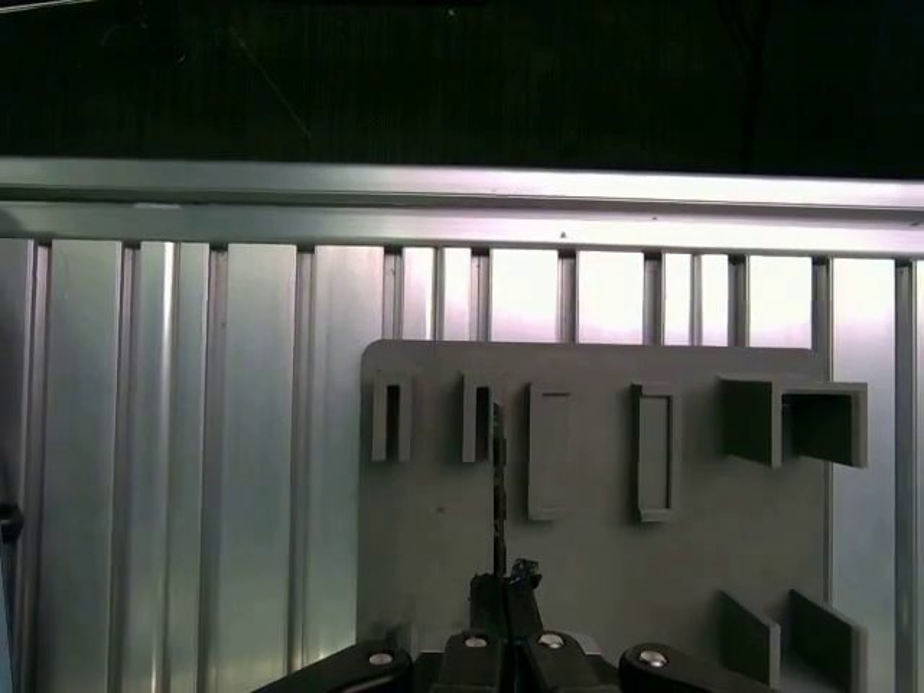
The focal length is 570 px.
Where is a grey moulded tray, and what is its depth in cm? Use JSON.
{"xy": [669, 480], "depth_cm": 24.1}
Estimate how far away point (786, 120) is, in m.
1.05
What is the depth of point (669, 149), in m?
1.04
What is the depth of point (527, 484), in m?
0.24
